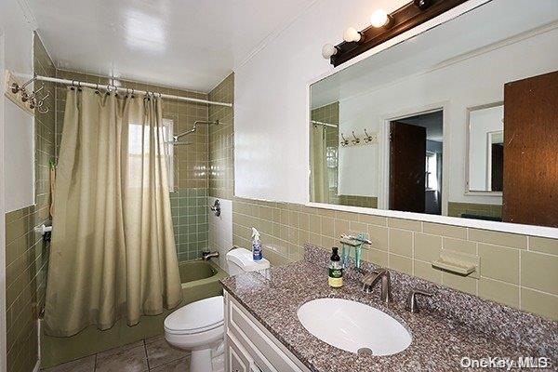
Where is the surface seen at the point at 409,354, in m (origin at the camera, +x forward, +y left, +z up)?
(0.70, -0.36, -0.46)

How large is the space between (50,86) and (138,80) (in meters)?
0.71

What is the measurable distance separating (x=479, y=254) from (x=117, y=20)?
2226 mm

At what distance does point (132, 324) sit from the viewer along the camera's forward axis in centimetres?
203

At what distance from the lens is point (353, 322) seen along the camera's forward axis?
1.03 meters

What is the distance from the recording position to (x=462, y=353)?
2.30 ft

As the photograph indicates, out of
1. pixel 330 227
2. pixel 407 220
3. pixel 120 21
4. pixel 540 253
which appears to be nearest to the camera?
pixel 540 253

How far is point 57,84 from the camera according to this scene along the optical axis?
2260mm

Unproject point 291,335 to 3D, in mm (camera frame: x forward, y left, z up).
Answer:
(802, -39, -467)

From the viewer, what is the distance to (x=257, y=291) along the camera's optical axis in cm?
112

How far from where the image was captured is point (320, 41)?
4.59ft

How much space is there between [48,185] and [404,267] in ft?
8.32

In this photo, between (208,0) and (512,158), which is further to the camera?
(208,0)

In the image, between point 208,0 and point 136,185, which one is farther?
point 136,185

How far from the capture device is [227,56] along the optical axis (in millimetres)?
2117

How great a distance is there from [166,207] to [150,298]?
2.54 ft

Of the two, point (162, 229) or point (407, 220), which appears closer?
point (407, 220)

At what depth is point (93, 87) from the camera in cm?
200

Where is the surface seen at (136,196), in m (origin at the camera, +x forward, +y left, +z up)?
(2.10, 1.17, -0.09)

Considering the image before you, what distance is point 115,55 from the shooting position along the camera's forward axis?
206 centimetres

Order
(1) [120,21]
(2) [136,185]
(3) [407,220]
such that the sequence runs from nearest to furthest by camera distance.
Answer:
1. (3) [407,220]
2. (1) [120,21]
3. (2) [136,185]

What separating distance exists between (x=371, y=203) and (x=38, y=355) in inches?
97.9

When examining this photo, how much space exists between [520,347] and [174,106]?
312 centimetres
